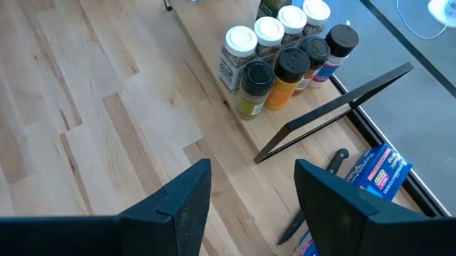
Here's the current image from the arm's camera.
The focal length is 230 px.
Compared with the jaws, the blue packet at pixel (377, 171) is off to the right.
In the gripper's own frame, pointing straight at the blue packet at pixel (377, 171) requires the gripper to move down.
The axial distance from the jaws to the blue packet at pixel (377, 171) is 231 mm.
